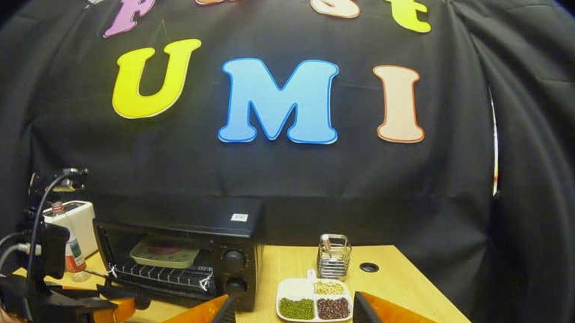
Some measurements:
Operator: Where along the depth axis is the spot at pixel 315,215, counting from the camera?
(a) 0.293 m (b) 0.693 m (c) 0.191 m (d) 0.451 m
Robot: b
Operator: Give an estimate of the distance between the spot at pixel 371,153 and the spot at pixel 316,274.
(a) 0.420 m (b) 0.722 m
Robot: a
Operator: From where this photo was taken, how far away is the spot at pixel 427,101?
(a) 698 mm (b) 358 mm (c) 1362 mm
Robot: a
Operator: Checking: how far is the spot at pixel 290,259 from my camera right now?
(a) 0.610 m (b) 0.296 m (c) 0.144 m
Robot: a
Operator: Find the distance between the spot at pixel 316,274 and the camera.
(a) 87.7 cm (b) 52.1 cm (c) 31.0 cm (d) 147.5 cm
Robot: b
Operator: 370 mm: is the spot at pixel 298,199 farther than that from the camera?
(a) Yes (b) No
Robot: a
